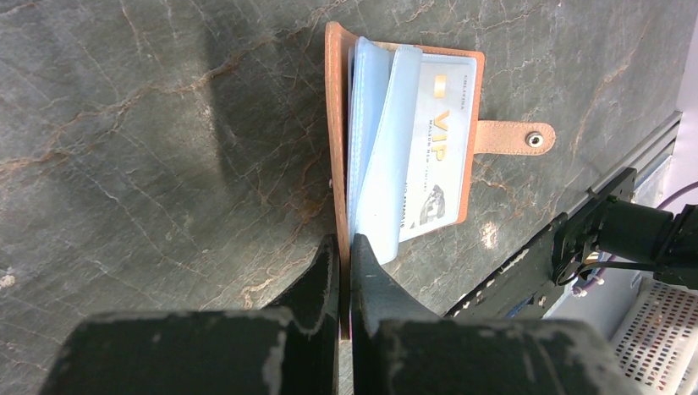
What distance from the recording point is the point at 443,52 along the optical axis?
192 mm

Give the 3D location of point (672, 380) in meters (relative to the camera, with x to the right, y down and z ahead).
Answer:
(0.503, 0.285, 0.564)

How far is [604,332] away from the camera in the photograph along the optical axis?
2.067ft

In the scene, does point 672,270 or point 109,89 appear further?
point 672,270

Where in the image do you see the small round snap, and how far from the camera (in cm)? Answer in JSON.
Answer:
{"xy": [535, 139], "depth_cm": 22.2}

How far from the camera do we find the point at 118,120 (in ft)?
0.38

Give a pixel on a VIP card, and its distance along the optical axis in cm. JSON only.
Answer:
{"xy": [442, 153], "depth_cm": 20.0}

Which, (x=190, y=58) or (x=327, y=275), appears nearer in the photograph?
(x=327, y=275)

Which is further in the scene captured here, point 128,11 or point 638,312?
point 638,312

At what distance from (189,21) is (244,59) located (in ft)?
0.07

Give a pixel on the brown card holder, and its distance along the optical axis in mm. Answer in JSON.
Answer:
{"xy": [499, 138], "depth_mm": 229}

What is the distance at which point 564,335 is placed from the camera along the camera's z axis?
32 millimetres

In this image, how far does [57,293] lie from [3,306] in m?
0.01

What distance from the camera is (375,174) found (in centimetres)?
14.3

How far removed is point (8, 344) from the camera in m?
0.11

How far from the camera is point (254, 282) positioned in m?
0.16

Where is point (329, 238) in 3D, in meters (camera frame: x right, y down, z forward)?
(-0.007, 0.015, 0.135)

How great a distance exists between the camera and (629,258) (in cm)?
39.7

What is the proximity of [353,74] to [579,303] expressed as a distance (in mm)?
505

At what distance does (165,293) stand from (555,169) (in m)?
0.33
